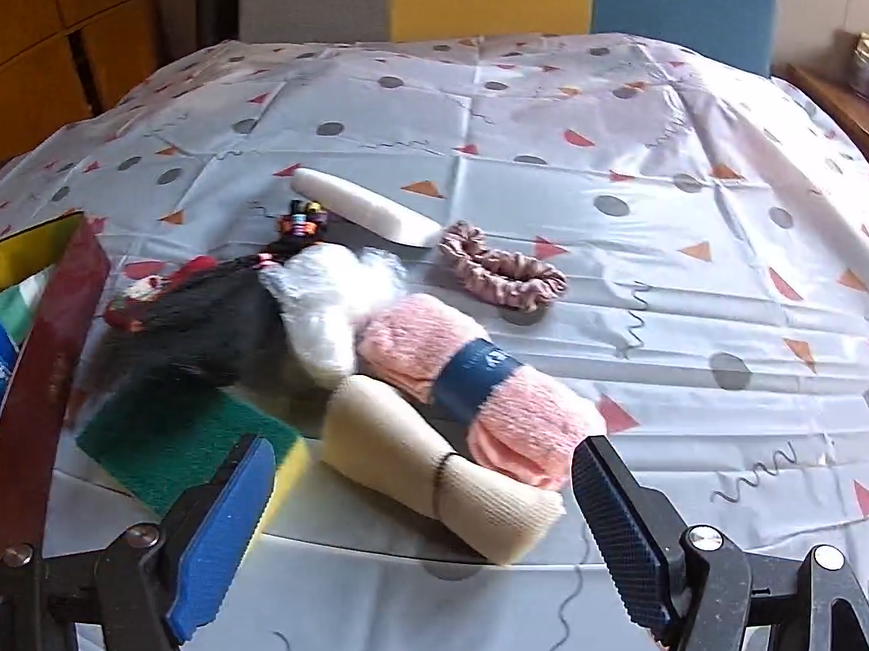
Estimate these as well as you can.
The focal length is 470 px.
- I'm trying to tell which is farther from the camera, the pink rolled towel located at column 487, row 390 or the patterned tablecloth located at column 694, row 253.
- The patterned tablecloth is further.
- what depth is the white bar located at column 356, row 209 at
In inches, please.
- 11.2 inches.
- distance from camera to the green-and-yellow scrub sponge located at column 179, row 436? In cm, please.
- It's 18.8 centimeters away.
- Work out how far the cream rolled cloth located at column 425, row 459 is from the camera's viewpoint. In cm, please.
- I'd estimate 17.8 centimeters.
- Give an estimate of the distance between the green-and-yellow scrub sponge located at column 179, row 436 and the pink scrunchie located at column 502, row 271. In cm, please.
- It comes to 20.6 centimeters.
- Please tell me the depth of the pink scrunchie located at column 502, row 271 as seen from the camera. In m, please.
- 0.291 meters from the camera.
